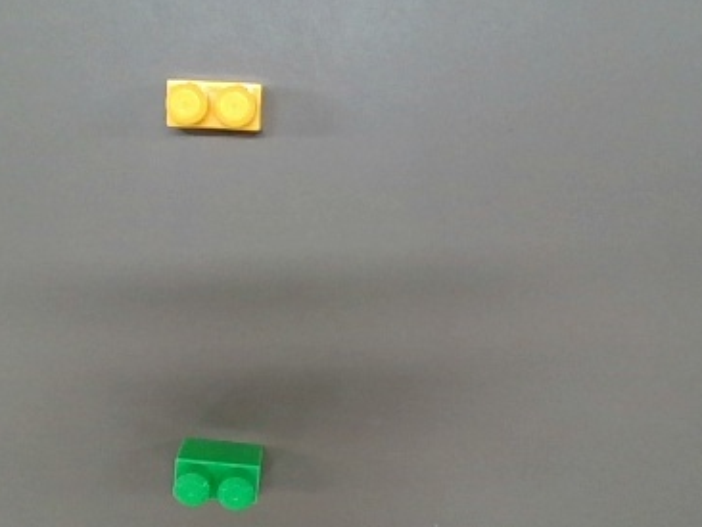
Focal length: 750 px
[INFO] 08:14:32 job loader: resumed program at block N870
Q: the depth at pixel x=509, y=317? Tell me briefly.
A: Its depth is about 57.3 cm.
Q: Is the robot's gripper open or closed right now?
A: Can't tell; no gripper visible.
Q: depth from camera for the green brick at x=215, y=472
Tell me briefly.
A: Estimated at 53.8 cm.
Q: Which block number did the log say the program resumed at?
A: The program resumed at block N870.
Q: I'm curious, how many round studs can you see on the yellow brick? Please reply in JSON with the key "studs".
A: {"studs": 2}
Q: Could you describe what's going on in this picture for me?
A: Toy building bricks, one yellow and one green, lie far apart on a plain grey surface. The yellow one is near the top and the green one is near the bottom, both left of centre. Soft, dark shadows stretch across the surface between them.
